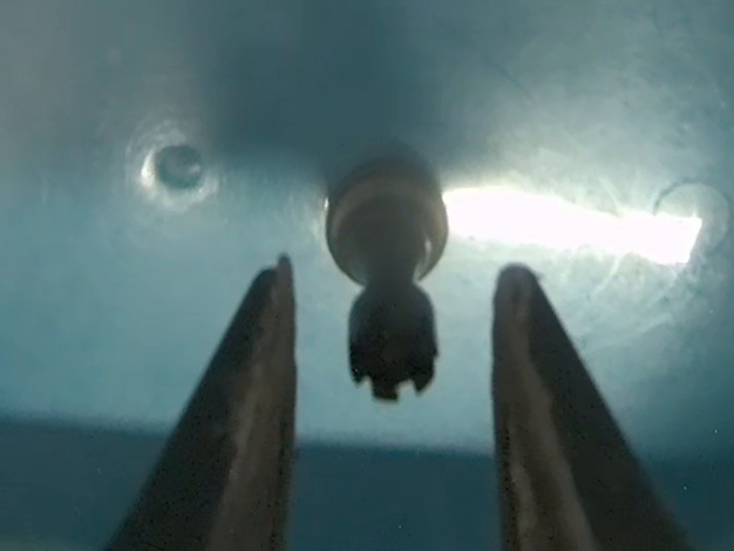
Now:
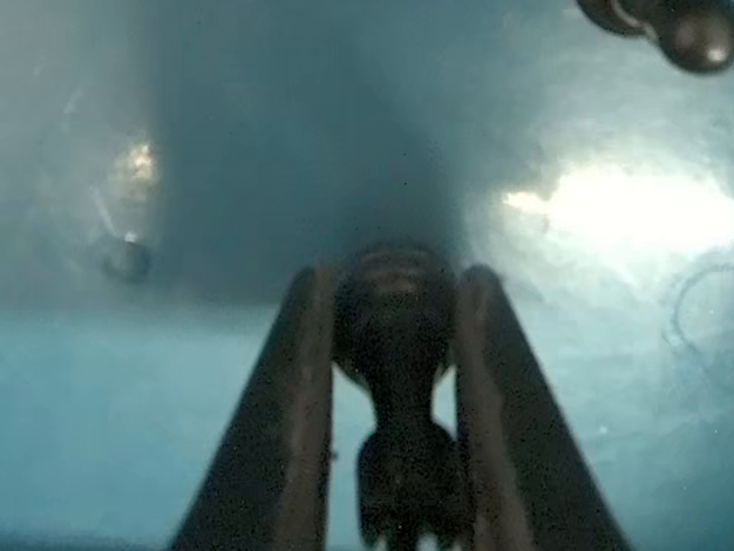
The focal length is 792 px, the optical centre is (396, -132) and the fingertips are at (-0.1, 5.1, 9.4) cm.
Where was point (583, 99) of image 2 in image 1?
[568, 27]
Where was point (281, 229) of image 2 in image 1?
[309, 140]
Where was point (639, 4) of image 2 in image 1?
out of view
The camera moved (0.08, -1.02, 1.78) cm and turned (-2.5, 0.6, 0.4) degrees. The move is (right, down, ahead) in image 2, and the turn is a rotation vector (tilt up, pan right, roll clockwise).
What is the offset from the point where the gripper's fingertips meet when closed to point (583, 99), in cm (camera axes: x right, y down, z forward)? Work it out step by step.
Same point in image 1: (568, 27)
Lens distortion: small
Corrected for the turn = (568, 27) rotated by (2.5, -0.6, -0.4) degrees = (559, -10)
Disparity in y = -10 - 99 = -109 px
Pixels from centre = -10 - (-132) = 122 px
Depth = (focal length × move down - pixels from centre × move ahead) / disparity = (792 × (-1.02) - 122 × 1.78) / (-109) = (-807.84 - 217.16) / (-109) = -1025 / (-109) = 9.4 cm
Right of the camera = (x - centre x) × depth / focal length = (583 - 396) × 9.4 / 792 = 2.2 cm
Down from the camera = (y - centre y) × depth / focal length = (99 - (-132)) × 9.4 / 792 = 2.7 cm
From the fingertips = (right, down, depth) - fingertips = (2.2, 2.7, 9.4) - (-0.1, 5.1, 9.4) = (2.3, -2.4, 0.0) cm
Would closing now pinch that exact spot? no
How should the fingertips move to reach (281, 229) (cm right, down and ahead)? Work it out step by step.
Same point in image 1: (309, 140)
Lens distortion: small
Corrected for the turn = (309, 140) rotated by (2.5, -0.6, -0.4) degrees = (304, 103)
Disparity in y = 103 - 229 = -126 px
Pixels from centre = 103 - (-132) = 235 px
Depth = (focal length × move down - pixels from centre × move ahead) / disparity = (792 × (-1.02) - 235 × 1.78) / (-126) = (-807.84 - 418.3) / (-126) = -1226.14 / (-126) = 9.7 cm
Right of the camera ≈ -1.4 cm
Down from the camera ≈ 4.2 cm
From the fingertips = (right, down, depth) - fingertips = (-1.4, 4.2, 9.7) - (-0.1, 5.1, 9.4) = (-1.3, -0.9, 0.3) cm
Would closing now pinch that exact spot? maybe
